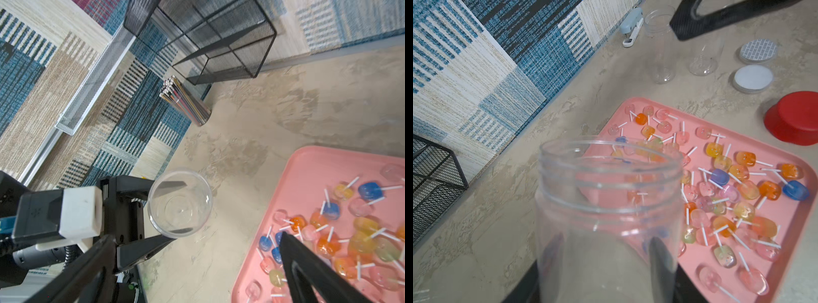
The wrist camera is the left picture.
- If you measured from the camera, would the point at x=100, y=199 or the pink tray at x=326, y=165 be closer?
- The point at x=100, y=199, it seems.
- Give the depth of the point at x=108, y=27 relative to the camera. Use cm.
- It's roughly 58.7 cm from the lens.
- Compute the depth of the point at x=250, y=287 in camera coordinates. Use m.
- I'd say 0.291 m.
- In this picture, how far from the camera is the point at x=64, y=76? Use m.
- Looks like 0.557 m.
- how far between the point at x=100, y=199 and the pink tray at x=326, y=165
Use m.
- Approximately 0.333 m.
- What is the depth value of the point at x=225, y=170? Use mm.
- Looks like 466 mm.
